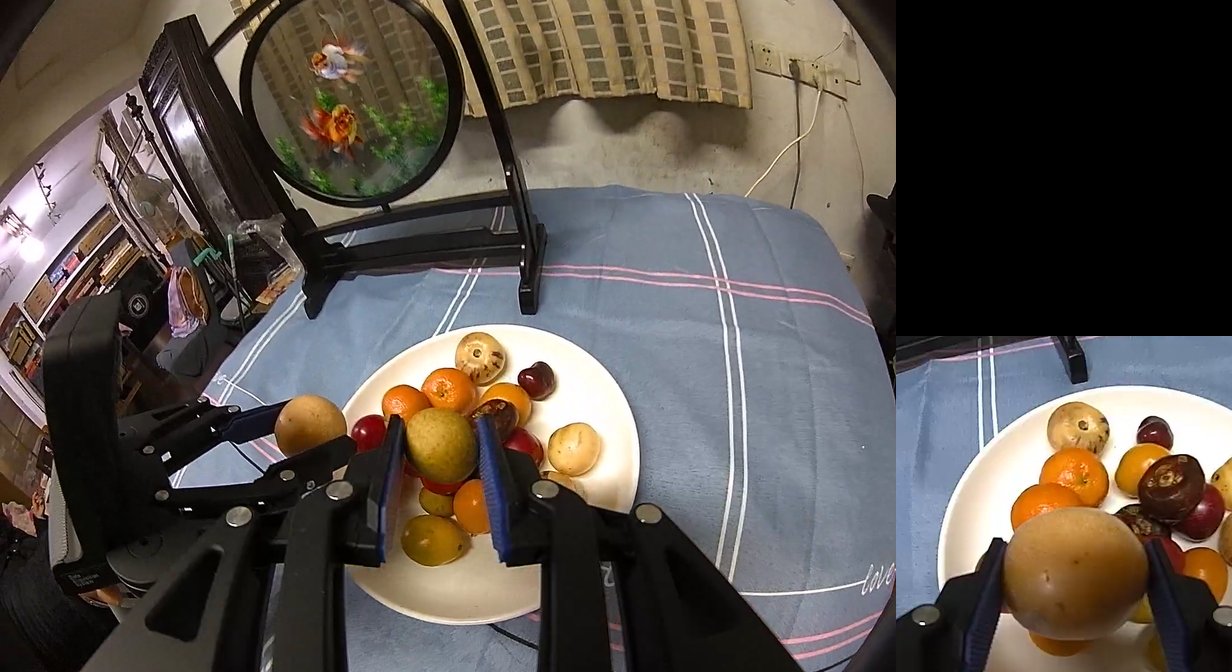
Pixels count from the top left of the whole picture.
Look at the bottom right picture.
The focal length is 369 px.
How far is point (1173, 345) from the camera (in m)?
0.359
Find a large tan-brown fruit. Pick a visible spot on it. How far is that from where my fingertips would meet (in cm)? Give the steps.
Where the fingertips would meet: pixel (1073, 547), depth ≈ 13.1 cm
Large tan-brown fruit: pixel (1075, 572), depth ≈ 9.4 cm
Ahead = object depth − fingertip depth = 9.4 − 13.1 = -3.7 cm
Right of the fingertips ≈ 0.1 cm
Down from the fingertips ≈ -0.3 cm
Distance = √(ahead² + right² + down²) = √((-3.7)² + 0.1² + (-0.3)²) = 3.7 cm
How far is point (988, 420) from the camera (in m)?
0.321
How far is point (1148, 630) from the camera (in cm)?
20.3
